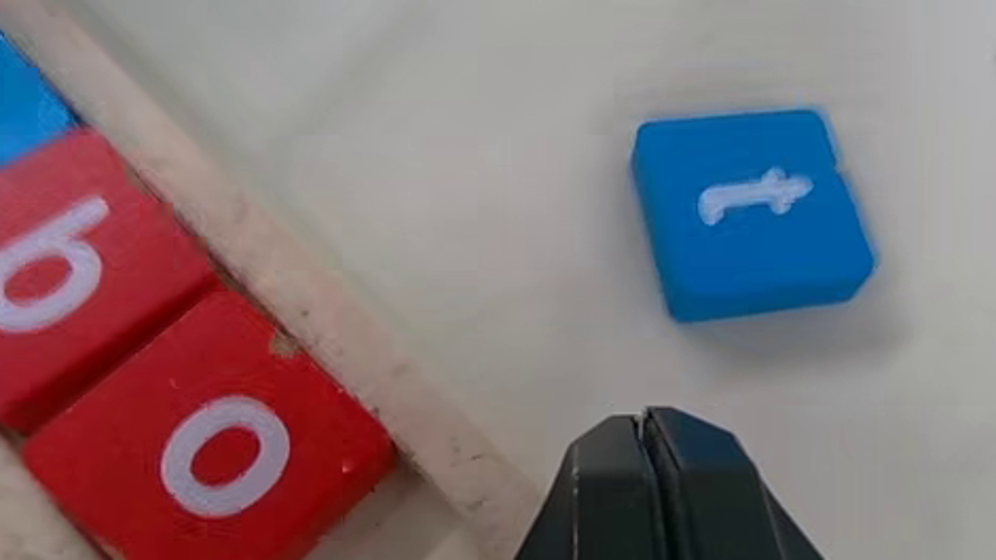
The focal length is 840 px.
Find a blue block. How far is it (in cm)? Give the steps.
Location: (747, 201)
Opposite edges: (647, 225), (850, 196)
Size in the image = √((850 − 647)² + (225 − 196)²) = 205 px
Physical size ≈ 3.4 cm
Distance = focal length × physical size / size in the image = 840 × 3.4 / 205 = 13.9 cm
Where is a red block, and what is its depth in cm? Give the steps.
Location: (212, 457)
Opposite edges: (110, 553), (308, 356)
Size in the image = √((308 − 110)² + (553 − 356)²) = 279 px
Physical size ≈ 3.4 cm
Distance = focal length × physical size / size in the image = 840 × 3.4 / 279 = 10.2 cm
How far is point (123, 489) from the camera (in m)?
0.104
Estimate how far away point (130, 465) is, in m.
0.105
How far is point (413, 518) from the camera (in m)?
0.115
